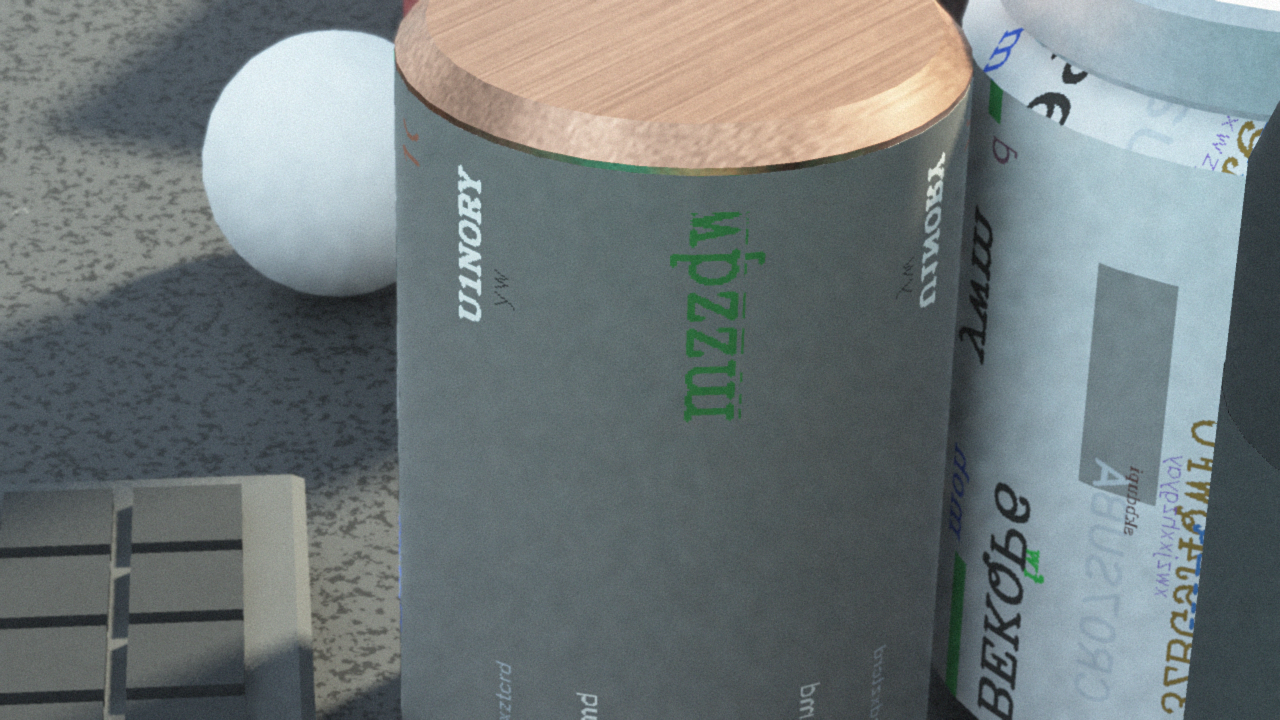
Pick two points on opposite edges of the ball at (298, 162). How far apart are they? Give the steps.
Actual size ≈ 4.4 cm
Endpoints: (297, 35), (300, 291)
Size in the image = √((300 − 297)² + (291 − 35)²) = 256 px
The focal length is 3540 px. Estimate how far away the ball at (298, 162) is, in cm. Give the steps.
Distance from the camera = focal length × actual size / size in the image = 3540 × 4.4 / 256 = 60.8 cm
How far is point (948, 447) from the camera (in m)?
0.493
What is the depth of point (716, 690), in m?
0.456
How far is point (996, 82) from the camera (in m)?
0.460
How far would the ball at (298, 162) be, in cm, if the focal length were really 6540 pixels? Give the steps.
Distance from the camera = focal length × actual size / size in the image = 6540 × 4.4 / 256 = 112.4 cm
